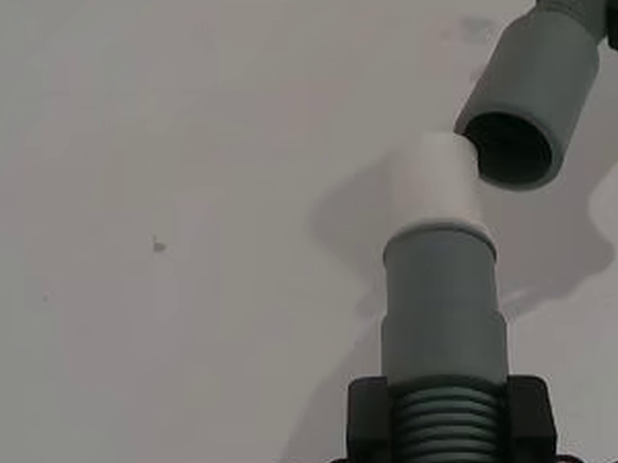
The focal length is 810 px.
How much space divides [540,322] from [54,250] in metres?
0.183

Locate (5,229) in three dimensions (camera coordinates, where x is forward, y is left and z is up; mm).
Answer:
(330, 115, 0)

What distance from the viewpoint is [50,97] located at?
36.4 cm

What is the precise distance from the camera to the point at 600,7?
21.7 cm

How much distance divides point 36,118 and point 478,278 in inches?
9.90

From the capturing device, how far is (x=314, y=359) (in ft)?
0.915

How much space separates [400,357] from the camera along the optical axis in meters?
0.154

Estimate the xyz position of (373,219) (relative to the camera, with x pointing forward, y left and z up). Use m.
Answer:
(0.306, -0.025, 0.004)

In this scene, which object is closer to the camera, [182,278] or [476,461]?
[476,461]

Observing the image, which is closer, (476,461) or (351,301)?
(476,461)

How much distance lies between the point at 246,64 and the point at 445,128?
0.092 metres

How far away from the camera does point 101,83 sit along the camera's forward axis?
36.4 cm

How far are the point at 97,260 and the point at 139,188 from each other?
0.034 metres

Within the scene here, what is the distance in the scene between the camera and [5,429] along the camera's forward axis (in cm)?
28.5

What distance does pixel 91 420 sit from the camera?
281 millimetres

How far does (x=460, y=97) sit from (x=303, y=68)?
68 millimetres

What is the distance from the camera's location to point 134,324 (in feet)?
0.977

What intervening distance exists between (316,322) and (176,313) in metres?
0.051

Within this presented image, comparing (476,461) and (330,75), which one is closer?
(476,461)

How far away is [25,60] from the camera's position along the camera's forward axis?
37.8 centimetres

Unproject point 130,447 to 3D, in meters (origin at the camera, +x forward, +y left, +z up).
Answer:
(0.273, 0.059, -0.072)
